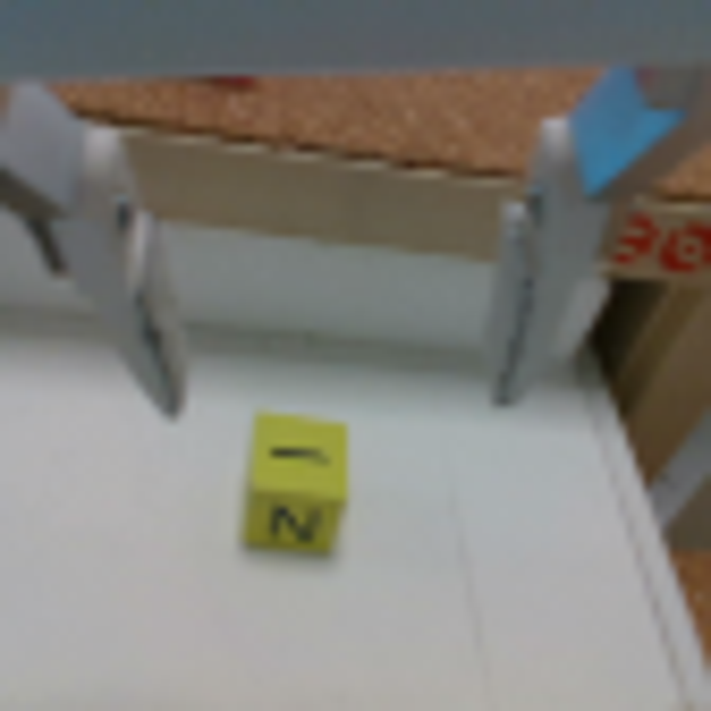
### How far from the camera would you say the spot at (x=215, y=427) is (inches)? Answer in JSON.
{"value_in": 14.1}

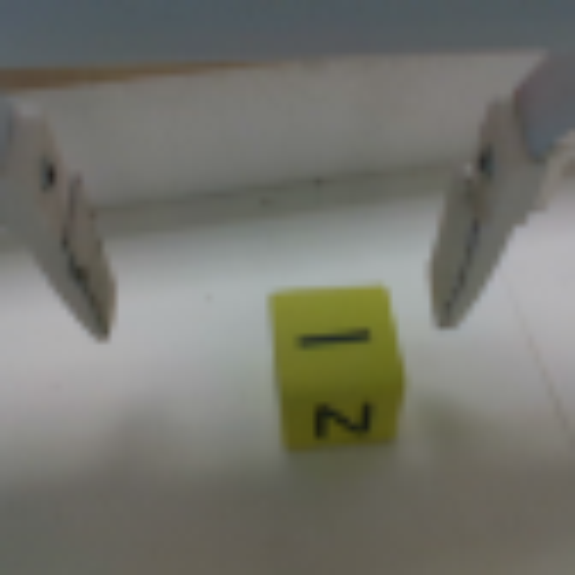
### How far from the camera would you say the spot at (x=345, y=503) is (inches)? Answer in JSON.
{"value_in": 8.1}

